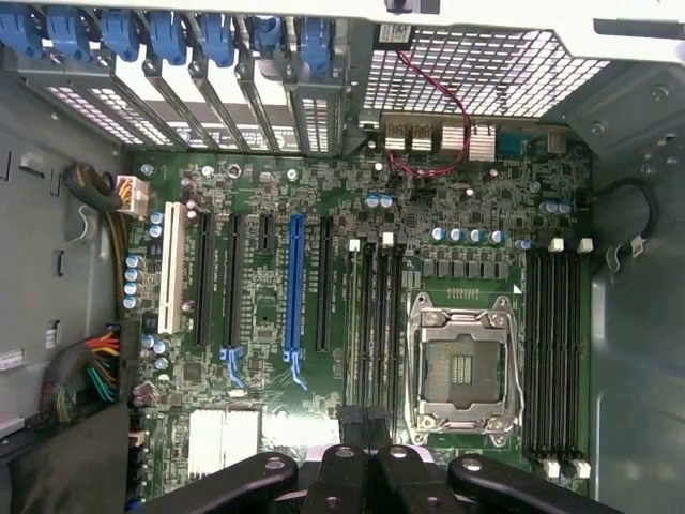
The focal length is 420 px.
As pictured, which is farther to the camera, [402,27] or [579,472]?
[579,472]

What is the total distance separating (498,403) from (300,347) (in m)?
0.141

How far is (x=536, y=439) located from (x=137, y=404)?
27.1 centimetres

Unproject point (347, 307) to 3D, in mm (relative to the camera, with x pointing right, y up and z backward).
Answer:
(4, -32, -292)

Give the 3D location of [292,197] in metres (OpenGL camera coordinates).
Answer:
(-0.034, 0.045, -0.296)

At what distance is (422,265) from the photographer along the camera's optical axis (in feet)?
0.966

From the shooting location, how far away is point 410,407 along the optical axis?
0.944 ft

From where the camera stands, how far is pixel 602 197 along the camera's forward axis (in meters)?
0.288

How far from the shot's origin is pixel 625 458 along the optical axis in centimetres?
26.0

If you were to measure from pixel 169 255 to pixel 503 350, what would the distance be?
0.235 meters

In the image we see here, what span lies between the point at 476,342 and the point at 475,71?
0.567 feet

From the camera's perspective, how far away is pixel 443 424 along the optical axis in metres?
0.286

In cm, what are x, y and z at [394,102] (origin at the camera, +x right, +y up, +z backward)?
(3.1, 9.5, -25.0)

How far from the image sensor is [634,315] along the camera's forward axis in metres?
0.260

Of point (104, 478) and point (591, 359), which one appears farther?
point (591, 359)

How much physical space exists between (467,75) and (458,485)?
0.192 m

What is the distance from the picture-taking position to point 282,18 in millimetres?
174

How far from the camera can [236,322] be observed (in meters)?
0.285

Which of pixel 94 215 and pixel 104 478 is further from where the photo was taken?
pixel 94 215

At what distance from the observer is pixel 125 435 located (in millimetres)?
258

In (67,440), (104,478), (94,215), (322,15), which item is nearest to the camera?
(322,15)

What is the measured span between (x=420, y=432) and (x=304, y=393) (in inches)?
3.28

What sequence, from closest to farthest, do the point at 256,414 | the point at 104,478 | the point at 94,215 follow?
the point at 104,478
the point at 94,215
the point at 256,414
